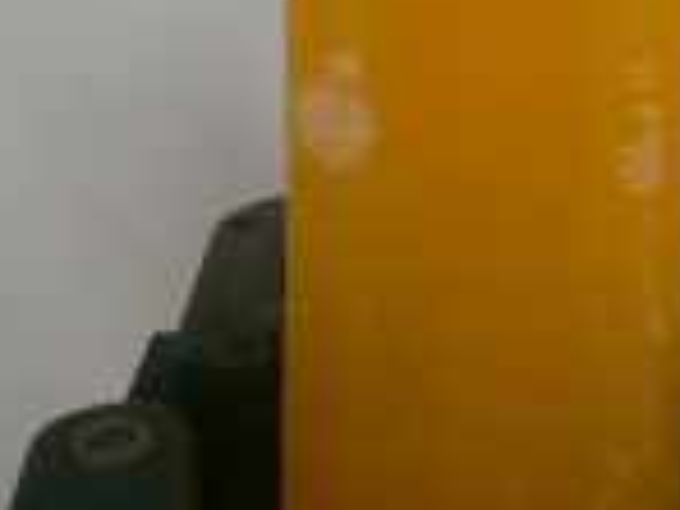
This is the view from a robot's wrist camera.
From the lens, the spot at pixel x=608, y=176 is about 2.9 in away.
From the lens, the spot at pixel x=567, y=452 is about 3.0 in away.
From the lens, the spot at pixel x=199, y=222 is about 8.2 in away.
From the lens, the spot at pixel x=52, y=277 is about 8.1 in away.
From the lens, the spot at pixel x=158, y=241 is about 8.1 in away.
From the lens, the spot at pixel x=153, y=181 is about 8.2 in away.
